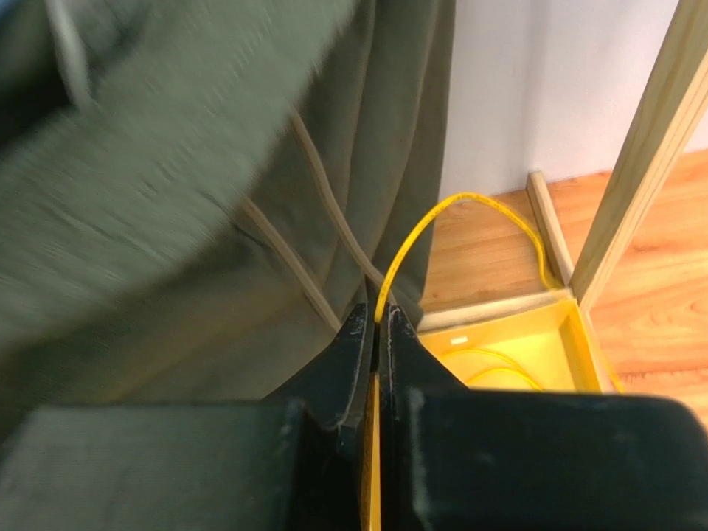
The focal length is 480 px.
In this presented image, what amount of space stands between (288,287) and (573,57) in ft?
0.917

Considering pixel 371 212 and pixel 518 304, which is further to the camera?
pixel 518 304

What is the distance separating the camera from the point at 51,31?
0.104 meters

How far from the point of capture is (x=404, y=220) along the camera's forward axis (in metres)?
0.348

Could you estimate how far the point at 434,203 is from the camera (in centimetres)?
36.9

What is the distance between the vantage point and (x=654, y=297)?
39.4cm

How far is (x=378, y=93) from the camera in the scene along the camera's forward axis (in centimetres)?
22.9

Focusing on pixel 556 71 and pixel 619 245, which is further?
pixel 556 71

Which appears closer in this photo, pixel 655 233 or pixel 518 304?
pixel 518 304

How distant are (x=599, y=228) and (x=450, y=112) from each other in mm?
154

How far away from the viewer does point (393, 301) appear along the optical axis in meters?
0.358

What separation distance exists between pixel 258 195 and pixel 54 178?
0.074 meters

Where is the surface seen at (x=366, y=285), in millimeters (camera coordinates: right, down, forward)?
(8, 12, 285)

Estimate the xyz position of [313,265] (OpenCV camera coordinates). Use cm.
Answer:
(-1.8, 0.0, 21.6)

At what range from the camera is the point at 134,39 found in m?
0.115

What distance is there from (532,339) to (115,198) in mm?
375

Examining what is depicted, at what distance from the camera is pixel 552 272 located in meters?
0.426
